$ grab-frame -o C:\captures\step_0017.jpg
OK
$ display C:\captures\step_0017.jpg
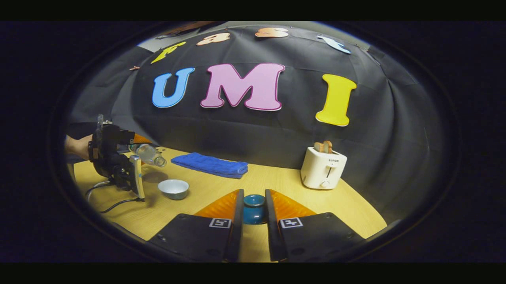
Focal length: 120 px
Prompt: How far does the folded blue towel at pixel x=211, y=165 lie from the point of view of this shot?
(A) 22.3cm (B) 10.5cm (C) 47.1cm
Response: C

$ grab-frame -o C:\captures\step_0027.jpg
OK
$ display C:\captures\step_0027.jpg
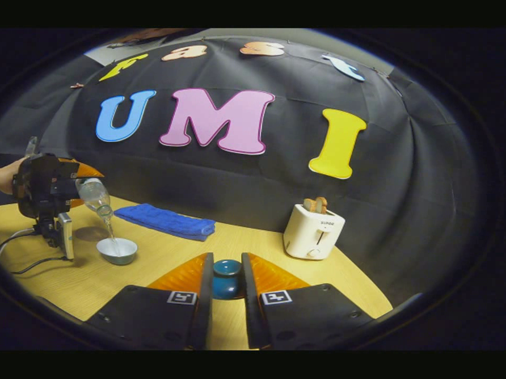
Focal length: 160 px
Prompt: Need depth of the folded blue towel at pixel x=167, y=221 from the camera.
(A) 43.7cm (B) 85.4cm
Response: A

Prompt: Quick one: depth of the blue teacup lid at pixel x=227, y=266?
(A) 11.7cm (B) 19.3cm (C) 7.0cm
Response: A

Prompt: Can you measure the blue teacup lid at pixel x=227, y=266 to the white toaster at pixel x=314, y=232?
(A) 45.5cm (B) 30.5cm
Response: B

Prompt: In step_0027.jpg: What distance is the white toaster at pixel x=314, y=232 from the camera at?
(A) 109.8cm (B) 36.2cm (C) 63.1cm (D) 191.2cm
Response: B

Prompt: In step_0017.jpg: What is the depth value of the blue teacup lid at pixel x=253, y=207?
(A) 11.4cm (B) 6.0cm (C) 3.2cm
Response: A

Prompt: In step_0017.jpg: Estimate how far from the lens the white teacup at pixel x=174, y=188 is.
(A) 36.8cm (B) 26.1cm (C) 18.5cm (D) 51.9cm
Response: B

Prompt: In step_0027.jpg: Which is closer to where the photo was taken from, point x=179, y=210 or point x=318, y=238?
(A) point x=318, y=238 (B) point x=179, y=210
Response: A

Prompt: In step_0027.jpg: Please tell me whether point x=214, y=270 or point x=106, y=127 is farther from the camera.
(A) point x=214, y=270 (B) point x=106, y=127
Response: B

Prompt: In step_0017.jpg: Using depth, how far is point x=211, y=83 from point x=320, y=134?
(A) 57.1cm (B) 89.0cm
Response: A

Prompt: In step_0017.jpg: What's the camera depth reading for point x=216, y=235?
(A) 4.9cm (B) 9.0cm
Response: A

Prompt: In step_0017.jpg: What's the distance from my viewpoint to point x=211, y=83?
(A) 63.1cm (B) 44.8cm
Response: B

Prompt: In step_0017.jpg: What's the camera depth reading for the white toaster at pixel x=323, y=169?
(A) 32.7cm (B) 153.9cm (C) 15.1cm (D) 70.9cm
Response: A

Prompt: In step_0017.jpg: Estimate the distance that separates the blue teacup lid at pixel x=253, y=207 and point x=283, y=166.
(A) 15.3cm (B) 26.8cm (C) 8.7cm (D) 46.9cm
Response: D

